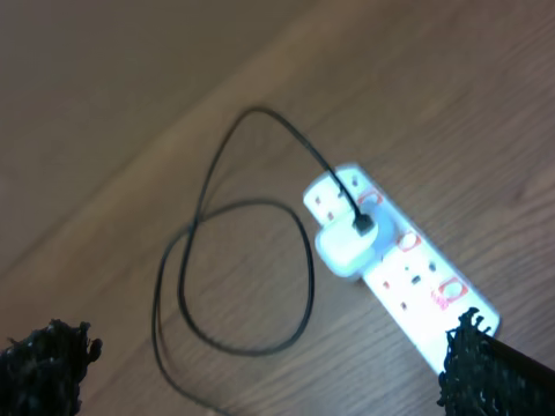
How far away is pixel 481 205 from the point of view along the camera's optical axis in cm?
34.8

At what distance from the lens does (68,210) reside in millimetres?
593

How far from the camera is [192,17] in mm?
470

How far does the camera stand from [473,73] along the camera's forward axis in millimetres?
395

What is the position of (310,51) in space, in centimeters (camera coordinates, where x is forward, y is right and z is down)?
(50.2, 4.4, -21.0)

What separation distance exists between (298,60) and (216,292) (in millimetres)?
321

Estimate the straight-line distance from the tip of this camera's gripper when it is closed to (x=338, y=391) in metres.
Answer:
0.29

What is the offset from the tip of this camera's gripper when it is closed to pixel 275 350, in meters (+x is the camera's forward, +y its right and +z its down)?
(0.286, 0.000, 0.110)

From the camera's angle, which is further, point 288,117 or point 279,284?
point 288,117

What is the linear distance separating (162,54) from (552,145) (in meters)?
0.45

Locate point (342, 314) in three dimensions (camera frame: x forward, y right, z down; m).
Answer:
(0.366, 0.063, 0.104)

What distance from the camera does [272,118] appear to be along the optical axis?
19.24 inches

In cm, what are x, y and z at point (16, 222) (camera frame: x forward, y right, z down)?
(56.3, -40.1, 2.2)

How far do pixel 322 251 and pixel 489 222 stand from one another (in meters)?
0.15

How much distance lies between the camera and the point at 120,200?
0.56 metres

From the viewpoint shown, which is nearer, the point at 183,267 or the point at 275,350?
the point at 275,350

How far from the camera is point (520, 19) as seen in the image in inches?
15.49

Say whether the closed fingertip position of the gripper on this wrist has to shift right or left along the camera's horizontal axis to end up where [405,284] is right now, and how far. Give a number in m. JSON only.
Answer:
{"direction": "right", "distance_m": 0.113}

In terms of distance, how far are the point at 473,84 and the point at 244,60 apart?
31.0cm

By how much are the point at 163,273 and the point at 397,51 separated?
39.4cm

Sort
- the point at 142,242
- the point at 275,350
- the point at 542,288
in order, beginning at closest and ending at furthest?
the point at 542,288 → the point at 275,350 → the point at 142,242

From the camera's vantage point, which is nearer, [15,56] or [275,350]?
[275,350]

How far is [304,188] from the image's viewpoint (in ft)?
1.42

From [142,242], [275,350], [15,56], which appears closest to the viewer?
[275,350]

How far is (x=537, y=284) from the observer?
0.31m

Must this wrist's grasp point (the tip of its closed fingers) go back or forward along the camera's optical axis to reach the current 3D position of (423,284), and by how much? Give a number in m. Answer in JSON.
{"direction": "forward", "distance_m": 0.225}
